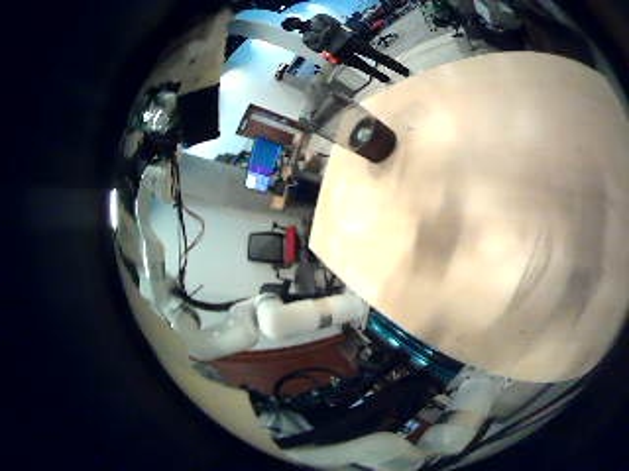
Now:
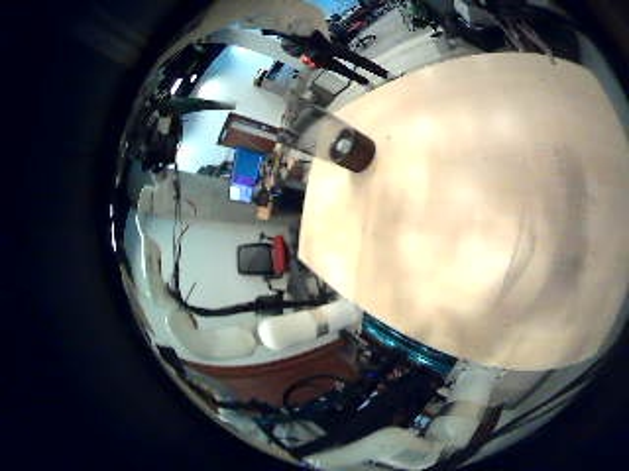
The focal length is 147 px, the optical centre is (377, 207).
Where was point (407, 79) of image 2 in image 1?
[429, 74]
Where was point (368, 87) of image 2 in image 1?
[389, 84]
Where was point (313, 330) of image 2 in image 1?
[315, 322]
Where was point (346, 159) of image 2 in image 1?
[366, 148]
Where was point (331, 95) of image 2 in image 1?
[351, 91]
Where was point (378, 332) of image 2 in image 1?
[382, 330]
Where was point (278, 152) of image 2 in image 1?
[296, 144]
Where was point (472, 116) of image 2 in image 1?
[495, 113]
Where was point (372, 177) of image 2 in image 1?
[391, 169]
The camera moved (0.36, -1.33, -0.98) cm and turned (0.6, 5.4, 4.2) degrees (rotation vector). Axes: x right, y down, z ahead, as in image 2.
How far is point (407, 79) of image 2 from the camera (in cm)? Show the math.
In image 1: (429, 74)
Lens distortion: too large to triangulate
Estimated depth ≈ 37.7 cm
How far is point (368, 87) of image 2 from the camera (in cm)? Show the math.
In image 1: (389, 84)
Lens distortion: too large to triangulate
Estimated depth ≈ 164.7 cm
